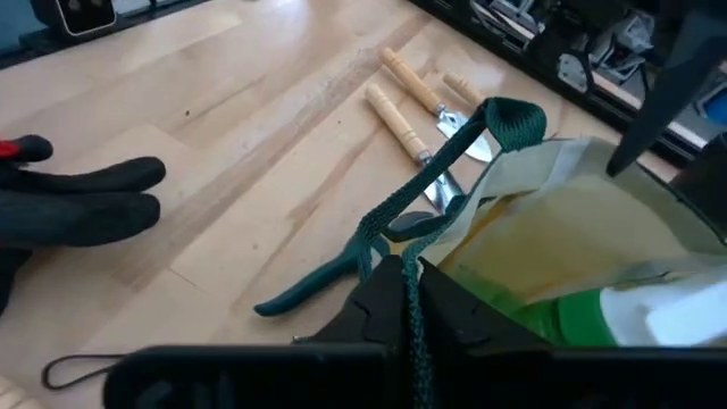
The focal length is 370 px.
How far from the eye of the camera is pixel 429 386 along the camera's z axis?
0.252 ft

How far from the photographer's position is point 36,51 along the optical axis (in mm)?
274

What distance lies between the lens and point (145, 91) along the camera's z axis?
0.289 m

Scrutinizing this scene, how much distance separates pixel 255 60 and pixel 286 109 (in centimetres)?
7.2

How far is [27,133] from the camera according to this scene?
0.235 metres

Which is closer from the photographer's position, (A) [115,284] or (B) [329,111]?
(A) [115,284]

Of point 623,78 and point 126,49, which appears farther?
point 623,78

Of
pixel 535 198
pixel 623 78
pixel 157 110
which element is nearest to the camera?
pixel 535 198

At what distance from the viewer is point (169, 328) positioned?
0.650 feet

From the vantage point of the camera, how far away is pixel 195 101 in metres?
0.300

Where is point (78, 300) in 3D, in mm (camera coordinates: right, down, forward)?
(-150, 48, 191)

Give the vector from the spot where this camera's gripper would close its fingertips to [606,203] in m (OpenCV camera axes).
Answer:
(0.099, -0.020, 0.059)

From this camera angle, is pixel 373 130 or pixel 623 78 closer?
pixel 373 130

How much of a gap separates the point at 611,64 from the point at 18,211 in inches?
90.63

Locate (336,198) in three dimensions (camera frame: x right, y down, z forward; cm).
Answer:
(-2.3, -0.8, 29.3)

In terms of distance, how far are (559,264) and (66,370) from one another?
0.237 metres

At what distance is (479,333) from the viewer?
6.2 cm

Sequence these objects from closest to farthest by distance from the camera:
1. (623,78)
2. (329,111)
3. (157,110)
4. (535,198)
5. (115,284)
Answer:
(535,198)
(115,284)
(157,110)
(329,111)
(623,78)

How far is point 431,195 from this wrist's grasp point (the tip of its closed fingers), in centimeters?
22.7

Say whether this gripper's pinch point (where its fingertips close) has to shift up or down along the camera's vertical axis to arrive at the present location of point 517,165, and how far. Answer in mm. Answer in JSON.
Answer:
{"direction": "up", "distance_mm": 35}

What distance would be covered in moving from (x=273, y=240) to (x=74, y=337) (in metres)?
0.115

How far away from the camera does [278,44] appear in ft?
1.278

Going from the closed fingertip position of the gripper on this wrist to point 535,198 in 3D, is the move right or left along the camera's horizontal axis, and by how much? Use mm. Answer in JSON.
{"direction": "right", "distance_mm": 66}

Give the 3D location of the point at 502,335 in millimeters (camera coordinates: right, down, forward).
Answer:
(23, 21, 61)

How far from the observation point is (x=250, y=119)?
310 millimetres

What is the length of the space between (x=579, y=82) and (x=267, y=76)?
0.475 metres

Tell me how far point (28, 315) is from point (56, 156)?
0.344 ft
